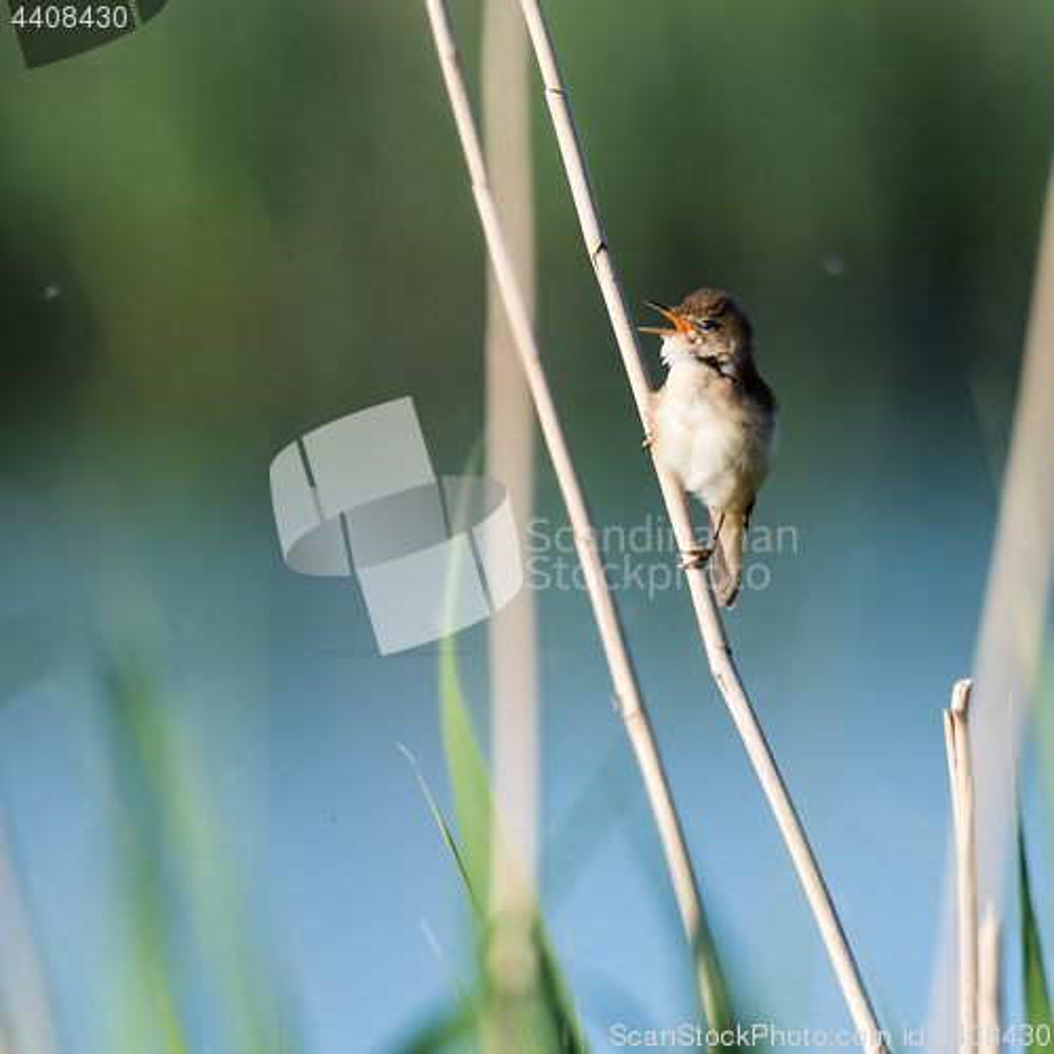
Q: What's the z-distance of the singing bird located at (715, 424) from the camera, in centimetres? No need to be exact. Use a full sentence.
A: The depth of the singing bird located at (715, 424) is 42 centimetres.
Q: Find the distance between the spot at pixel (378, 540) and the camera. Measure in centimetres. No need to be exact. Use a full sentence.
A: The distance from the camera to the spot at pixel (378, 540) is 47 centimetres.
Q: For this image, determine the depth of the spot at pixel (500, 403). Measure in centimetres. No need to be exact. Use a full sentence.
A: The spot at pixel (500, 403) lies at roughly 41 centimetres from the camera.
